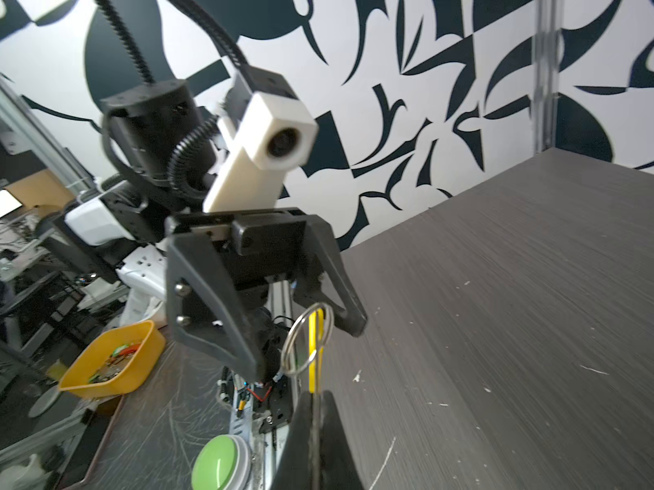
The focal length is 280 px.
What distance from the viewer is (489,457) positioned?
31.3cm

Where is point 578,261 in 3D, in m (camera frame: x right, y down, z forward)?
(0.388, 0.024, 0.444)

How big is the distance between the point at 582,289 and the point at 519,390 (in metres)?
0.179

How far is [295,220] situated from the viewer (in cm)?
19.4

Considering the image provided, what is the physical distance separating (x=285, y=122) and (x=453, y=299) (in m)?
0.442

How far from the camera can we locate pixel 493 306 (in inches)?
17.41

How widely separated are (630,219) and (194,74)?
2.617 feet

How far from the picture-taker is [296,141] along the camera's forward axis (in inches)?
5.85

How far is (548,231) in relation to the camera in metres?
0.509

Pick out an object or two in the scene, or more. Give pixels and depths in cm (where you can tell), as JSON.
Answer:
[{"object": "yellow bin", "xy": [115, 360], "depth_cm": 70.9}, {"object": "silver split ring", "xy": [301, 339]}]

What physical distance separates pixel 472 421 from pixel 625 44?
64.9 cm

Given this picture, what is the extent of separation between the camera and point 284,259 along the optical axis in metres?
0.207

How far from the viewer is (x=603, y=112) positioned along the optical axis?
582mm

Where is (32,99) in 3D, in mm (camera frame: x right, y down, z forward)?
(-563, -261, 501)

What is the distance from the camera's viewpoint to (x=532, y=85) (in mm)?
670

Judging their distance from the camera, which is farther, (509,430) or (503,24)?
(503,24)

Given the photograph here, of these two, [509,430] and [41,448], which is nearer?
[509,430]

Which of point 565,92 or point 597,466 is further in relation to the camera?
point 565,92
